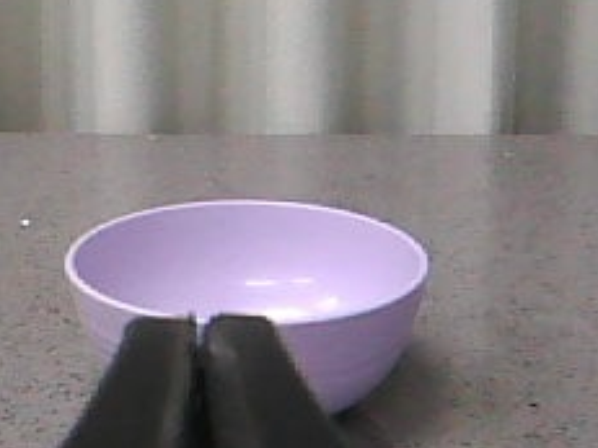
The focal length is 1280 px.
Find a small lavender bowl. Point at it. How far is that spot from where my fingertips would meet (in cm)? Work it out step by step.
Where the fingertips would meet: pixel (208, 406), depth ≈ 12.0 cm
Small lavender bowl: pixel (335, 273), depth ≈ 51.8 cm
Forward = object depth − fingertip depth = 51.8 − 12.0 = 39.8 cm
Right of the fingertips ≈ 5.1 cm
Down from the fingertips ≈ 4.6 cm
Straight-line distance = √(forward² + right² + down²) = √(39.8² + 5.1² + 4.6²) = 40.4 cm
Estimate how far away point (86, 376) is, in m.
0.506
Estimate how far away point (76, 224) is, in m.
0.696
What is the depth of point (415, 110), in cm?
92.0
